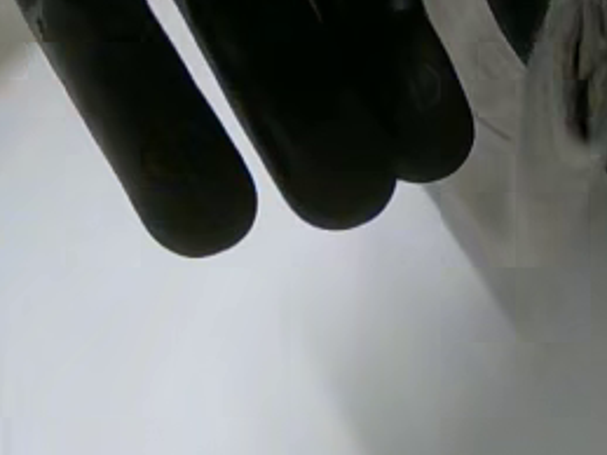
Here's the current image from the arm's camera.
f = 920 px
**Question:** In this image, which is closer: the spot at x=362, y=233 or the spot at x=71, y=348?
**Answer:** the spot at x=362, y=233

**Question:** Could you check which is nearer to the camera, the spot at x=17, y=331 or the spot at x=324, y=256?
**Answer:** the spot at x=324, y=256

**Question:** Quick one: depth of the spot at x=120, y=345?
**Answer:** 14.1 in

